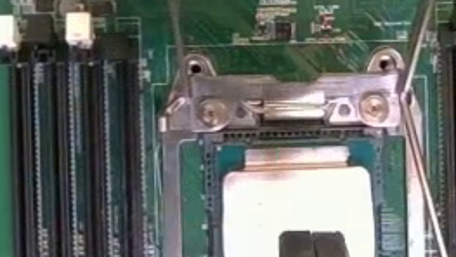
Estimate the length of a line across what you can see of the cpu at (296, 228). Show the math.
True span ~ 4.3 cm
Opposite edges: (223, 231), (376, 225)
Span in pixels = sqrt((376 - 223)**2 + (231 - 225)**2) = 153 px
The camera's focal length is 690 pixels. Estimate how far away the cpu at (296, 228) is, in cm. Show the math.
Distance = focal length * true span / span in pixels = 690 * 4.3 / 153 = 19.4 cm
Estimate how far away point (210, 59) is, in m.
0.200
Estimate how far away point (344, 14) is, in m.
0.201
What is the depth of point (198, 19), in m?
0.200
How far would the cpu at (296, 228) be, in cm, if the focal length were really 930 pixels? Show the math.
Distance = focal length * true span / span in pixels = 930 * 4.3 / 153 = 26.1 cm
